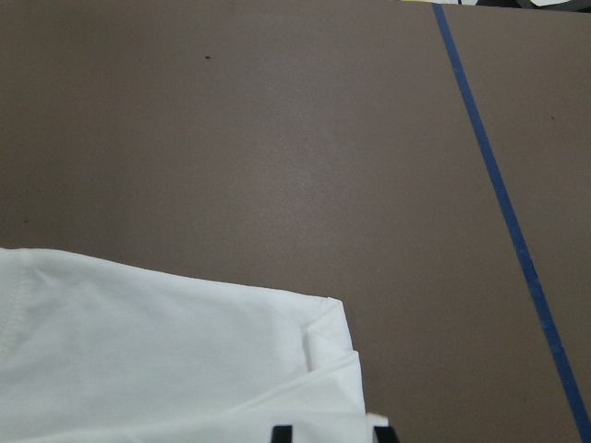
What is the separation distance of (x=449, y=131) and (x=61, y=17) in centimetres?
31.5

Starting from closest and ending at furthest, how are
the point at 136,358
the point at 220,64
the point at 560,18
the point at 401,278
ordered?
the point at 136,358 < the point at 401,278 < the point at 220,64 < the point at 560,18

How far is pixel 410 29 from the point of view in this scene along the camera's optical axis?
1.269ft

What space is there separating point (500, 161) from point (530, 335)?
13.6 centimetres

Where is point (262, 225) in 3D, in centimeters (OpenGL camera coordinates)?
(-2.2, -0.4, -28.0)

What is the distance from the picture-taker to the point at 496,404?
0.835ft

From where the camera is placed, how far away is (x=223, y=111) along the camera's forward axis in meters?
0.32

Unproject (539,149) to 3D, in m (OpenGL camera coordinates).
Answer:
(0.199, 0.058, -0.349)

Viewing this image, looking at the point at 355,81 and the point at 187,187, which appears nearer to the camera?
the point at 187,187

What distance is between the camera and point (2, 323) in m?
0.23

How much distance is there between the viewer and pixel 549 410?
0.26 meters

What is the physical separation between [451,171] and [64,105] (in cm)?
28.3

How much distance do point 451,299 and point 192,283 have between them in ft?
0.54

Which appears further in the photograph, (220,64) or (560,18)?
(560,18)

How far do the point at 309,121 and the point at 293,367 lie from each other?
0.18 m

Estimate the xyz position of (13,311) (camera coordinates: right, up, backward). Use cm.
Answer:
(-15.5, -5.0, -23.2)

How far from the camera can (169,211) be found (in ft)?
0.90

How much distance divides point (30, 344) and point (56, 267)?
0.04m

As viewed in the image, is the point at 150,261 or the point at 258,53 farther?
the point at 258,53

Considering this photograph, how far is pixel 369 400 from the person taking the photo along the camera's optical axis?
0.803 feet

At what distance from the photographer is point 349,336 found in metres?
0.26

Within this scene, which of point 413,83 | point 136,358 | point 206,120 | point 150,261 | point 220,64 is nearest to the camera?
point 136,358

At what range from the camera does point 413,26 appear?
0.39 m
